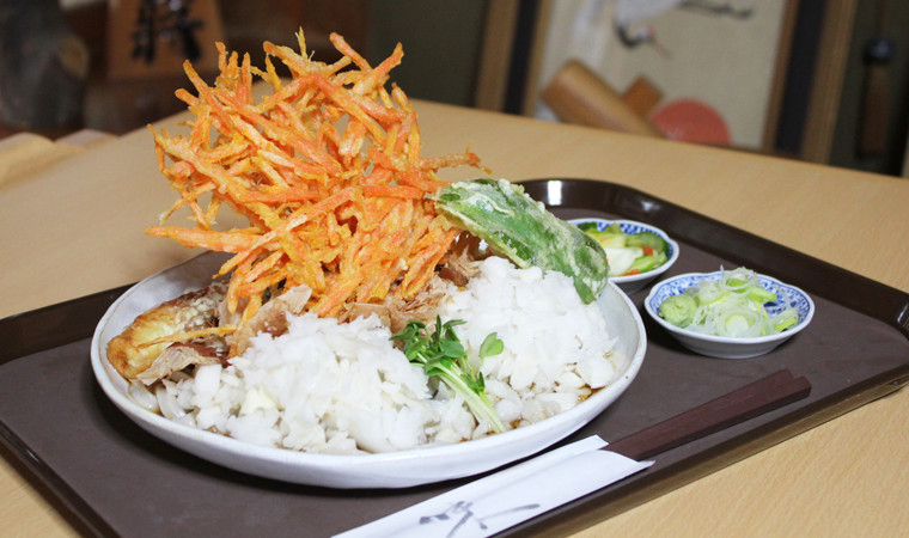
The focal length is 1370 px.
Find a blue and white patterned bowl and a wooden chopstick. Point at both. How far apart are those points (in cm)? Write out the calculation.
Blue and white patterned bowl: pixel (725, 341), depth ~ 66.4 cm
Wooden chopstick: pixel (714, 415), depth ~ 61.0 cm
Offset in the image plane ~ 3.4 cm
Depth offset = 66.4 - 61.0 = 5.4 cm
Total distance = sqrt(offset in the image plane**2 + depth offset**2) = sqrt(3.4**2 + 5.4**2) = 6.4 cm
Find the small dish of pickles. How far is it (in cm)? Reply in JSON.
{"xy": [632, 250], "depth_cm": 75.7}
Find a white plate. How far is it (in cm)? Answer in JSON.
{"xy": [354, 465], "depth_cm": 54.5}
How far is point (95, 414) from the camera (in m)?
0.633
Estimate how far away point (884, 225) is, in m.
0.839
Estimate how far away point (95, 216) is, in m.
0.887
